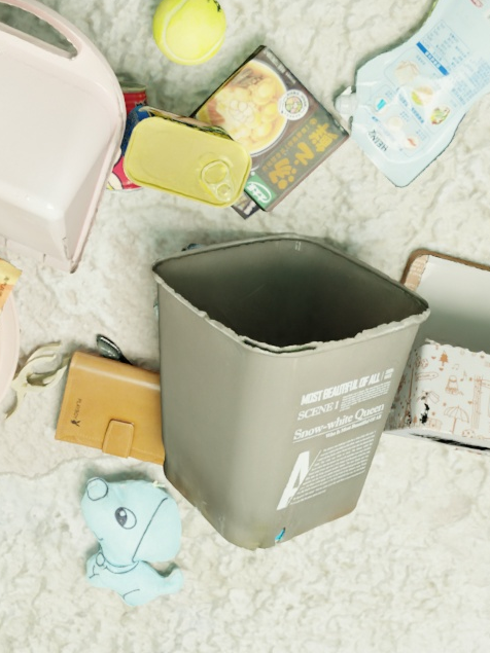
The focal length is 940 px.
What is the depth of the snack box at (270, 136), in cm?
86.8
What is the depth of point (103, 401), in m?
0.939
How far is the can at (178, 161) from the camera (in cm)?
79.5
